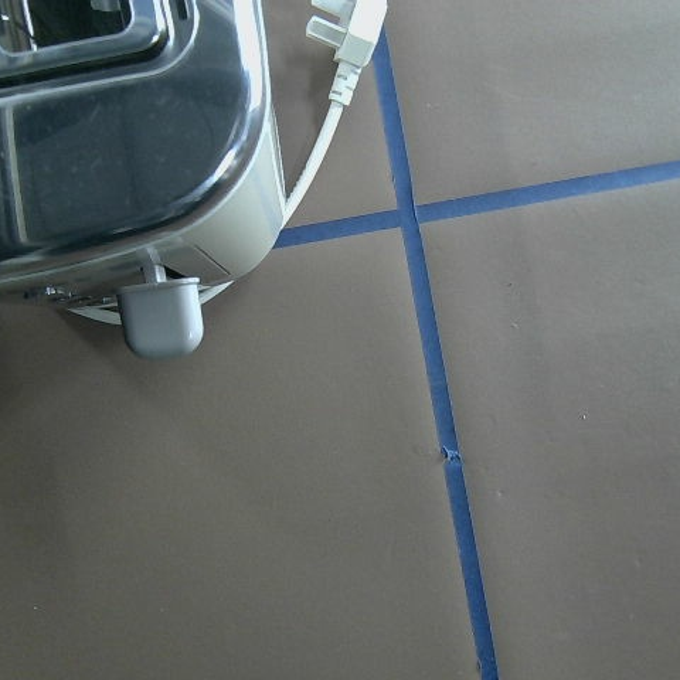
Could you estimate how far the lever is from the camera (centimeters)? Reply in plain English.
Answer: 22.2 centimetres from the camera.
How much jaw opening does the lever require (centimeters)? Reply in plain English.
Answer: Somewhere near 2.6 centimetres.
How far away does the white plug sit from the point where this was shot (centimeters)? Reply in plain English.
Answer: Roughly 32.6 centimetres from the viewpoint.
